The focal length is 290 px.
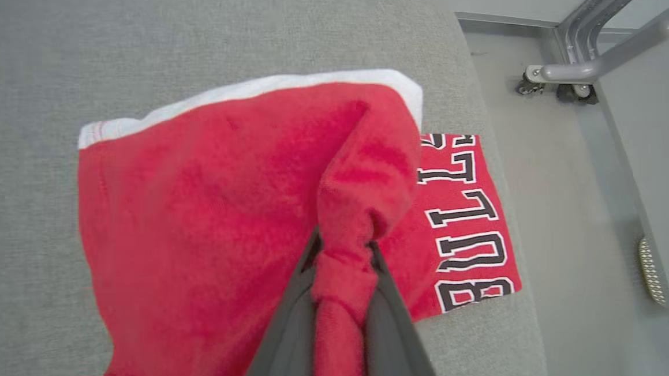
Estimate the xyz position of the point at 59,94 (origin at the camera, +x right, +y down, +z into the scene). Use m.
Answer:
(-0.186, -0.063, 0.191)

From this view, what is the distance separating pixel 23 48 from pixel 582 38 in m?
1.095

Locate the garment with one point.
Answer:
(199, 204)

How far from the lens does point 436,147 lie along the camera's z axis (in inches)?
8.59

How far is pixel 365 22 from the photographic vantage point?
25.1cm

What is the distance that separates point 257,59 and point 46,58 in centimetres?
14.9

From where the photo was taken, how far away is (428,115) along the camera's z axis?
0.227m

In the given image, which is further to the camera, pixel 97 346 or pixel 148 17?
pixel 148 17

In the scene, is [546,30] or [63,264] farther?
[546,30]

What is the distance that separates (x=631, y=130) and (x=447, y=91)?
704mm

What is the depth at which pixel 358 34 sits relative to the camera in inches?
9.58

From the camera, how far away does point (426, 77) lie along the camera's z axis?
23.9cm

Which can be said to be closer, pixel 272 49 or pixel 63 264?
pixel 63 264

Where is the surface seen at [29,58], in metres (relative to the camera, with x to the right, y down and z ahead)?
(-0.218, -0.093, 0.198)

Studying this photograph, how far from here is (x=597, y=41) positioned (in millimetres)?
784

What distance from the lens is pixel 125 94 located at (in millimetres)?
196

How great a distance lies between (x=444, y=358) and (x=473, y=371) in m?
0.024

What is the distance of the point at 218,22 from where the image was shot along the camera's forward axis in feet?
0.753
